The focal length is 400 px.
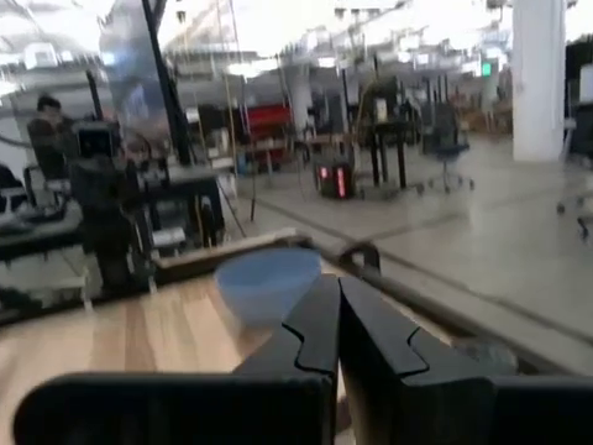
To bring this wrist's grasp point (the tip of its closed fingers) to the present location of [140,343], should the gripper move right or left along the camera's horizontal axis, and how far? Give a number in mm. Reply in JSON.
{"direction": "left", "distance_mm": 225}

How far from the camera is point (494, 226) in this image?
12.179 ft

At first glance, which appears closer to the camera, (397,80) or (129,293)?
(129,293)

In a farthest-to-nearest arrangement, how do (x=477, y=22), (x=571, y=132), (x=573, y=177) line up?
1. (x=477, y=22)
2. (x=573, y=177)
3. (x=571, y=132)

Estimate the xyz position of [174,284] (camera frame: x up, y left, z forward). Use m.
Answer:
(-0.116, 0.227, 0.750)

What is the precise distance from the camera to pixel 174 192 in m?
1.269

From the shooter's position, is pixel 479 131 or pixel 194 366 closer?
pixel 194 366

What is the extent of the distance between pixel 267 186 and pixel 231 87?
1.547 meters

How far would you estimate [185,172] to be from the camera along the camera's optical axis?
4.652ft

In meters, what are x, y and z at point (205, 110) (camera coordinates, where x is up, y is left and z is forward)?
(1.503, 1.223, 5.438)

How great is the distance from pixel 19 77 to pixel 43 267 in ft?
15.074

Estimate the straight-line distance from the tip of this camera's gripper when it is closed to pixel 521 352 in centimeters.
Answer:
36.8

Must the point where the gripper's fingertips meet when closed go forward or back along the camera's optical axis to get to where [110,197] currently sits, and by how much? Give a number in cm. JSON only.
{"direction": "forward", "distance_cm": 43.6}

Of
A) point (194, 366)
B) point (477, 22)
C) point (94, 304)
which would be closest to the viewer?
point (194, 366)

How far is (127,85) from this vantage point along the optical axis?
4.492ft

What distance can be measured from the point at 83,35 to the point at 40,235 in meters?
4.455

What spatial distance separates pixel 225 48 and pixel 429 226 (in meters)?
3.529

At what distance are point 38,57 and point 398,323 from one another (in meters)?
5.694

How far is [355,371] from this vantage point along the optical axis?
0.270ft

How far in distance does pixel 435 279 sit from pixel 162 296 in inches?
95.47

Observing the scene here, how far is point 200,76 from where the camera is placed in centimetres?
536.9

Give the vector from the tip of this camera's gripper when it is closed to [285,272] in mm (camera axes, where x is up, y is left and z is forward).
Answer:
(-58, 28, 511)

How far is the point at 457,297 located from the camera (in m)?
2.487

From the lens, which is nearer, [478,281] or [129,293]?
[129,293]

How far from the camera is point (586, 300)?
2240 millimetres

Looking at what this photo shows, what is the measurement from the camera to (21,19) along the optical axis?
445.3cm

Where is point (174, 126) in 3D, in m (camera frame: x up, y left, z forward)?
(0.266, 0.339, 1.125)
